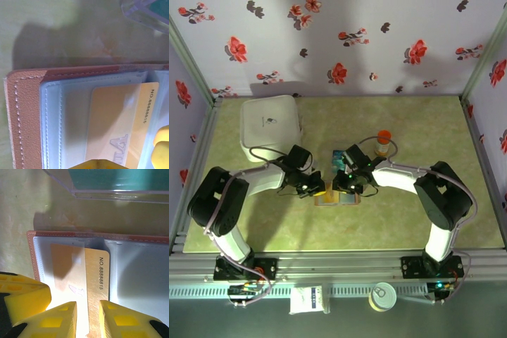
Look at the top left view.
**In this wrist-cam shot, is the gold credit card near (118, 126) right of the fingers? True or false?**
true

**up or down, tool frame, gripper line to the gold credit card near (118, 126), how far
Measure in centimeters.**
0.8 cm up

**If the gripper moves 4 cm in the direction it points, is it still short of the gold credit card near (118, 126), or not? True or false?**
false

